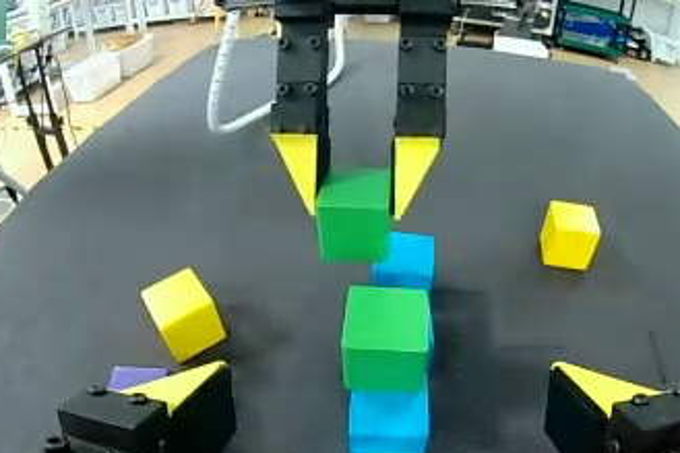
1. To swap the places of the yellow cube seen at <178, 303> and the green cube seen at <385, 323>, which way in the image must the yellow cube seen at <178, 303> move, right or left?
right
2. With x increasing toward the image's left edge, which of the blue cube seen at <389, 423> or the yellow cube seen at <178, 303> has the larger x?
the yellow cube
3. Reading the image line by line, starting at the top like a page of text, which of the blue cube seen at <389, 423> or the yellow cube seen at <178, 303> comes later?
the blue cube
